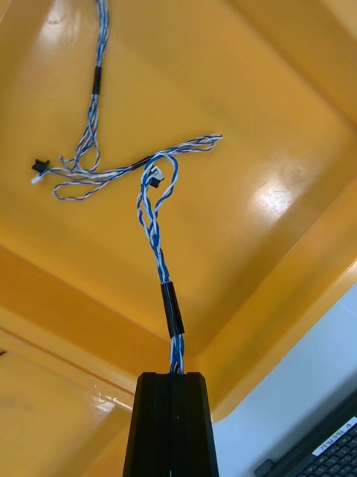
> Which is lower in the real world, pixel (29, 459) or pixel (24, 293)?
pixel (29, 459)
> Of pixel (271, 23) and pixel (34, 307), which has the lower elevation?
pixel (271, 23)
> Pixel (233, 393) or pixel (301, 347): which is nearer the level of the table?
pixel (301, 347)
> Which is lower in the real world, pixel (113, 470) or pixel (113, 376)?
pixel (113, 470)
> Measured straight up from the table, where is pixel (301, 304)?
5.7 cm
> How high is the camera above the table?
26.0 cm
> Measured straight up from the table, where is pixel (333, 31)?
5.5 cm
